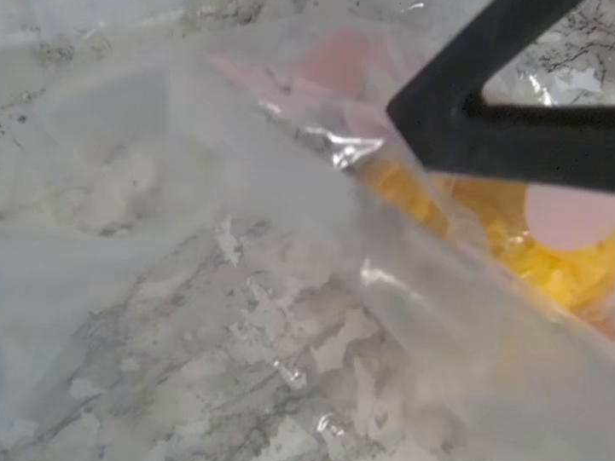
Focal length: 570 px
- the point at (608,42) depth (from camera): 32 cm
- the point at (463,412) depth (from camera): 21 cm
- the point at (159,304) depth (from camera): 17 cm
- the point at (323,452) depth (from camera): 18 cm
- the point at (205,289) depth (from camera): 17 cm
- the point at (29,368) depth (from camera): 14 cm
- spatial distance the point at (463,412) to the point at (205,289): 10 cm
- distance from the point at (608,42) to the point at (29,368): 31 cm
